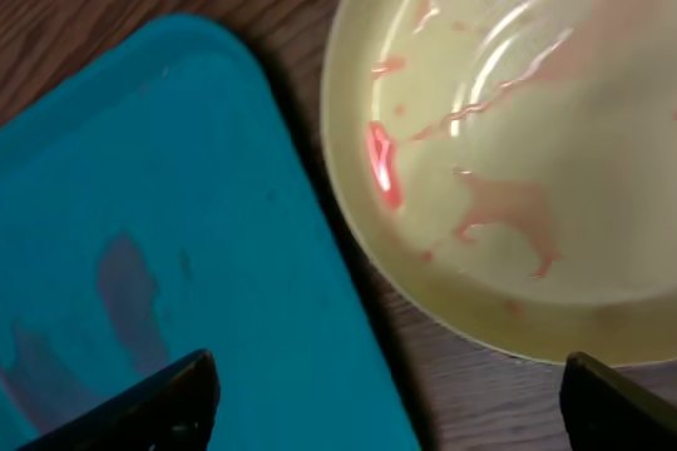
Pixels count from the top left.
Prompt: How far apart sideways are the gripper tips and the light blue plate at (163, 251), and in what direction? Answer in millimeters. Reply in plain English.
Response: 138 mm left to line up with the light blue plate.

Prompt: What distance along the pointing axis separates the jaws from the light blue plate? Answer in millimeters. Tell me briefly.
Response: Around 145 mm forward.

